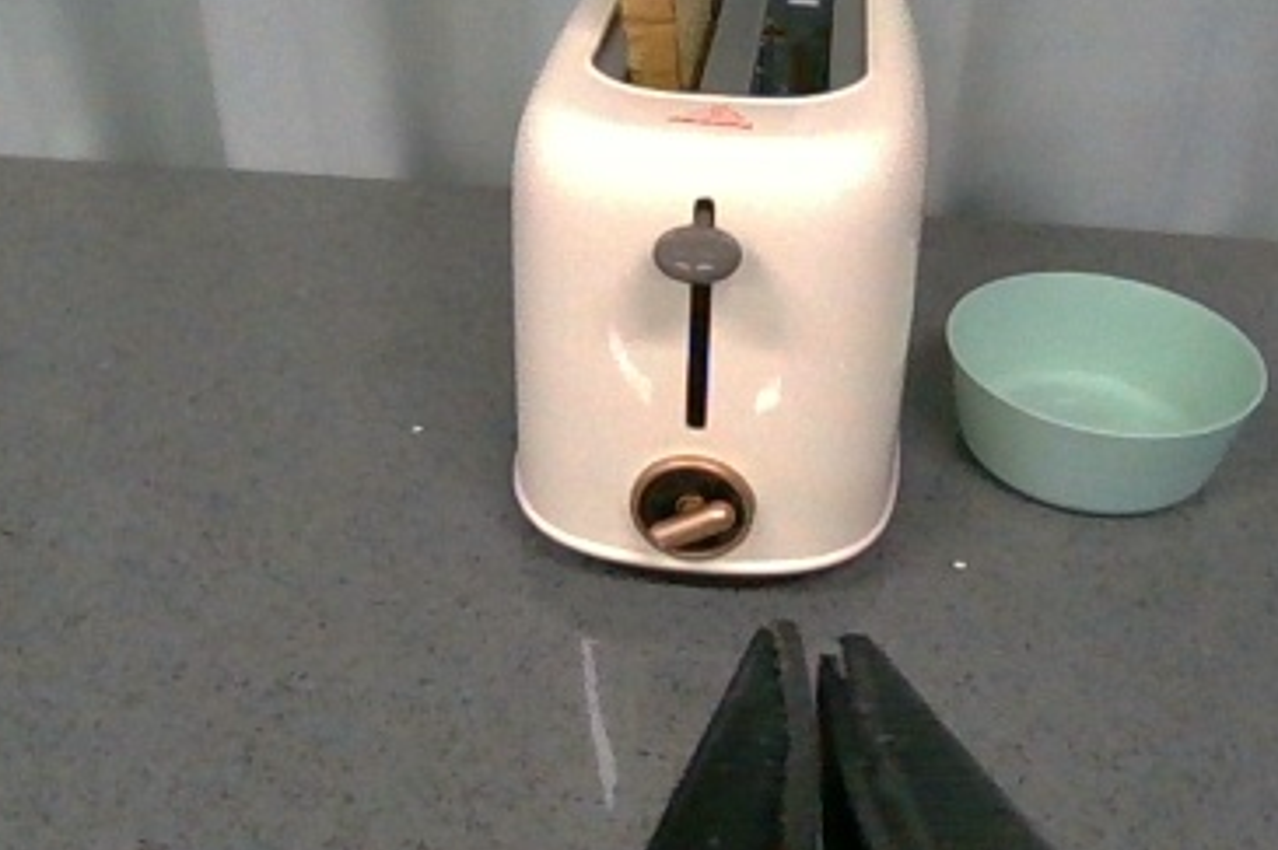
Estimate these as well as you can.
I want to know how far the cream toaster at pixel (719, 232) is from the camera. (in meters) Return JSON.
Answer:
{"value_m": 0.386}
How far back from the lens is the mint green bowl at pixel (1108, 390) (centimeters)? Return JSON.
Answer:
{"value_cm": 58.8}
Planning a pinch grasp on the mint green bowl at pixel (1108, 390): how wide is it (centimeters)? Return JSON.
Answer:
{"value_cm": 11.5}
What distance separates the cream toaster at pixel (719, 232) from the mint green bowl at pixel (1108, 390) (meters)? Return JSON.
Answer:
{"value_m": 0.267}
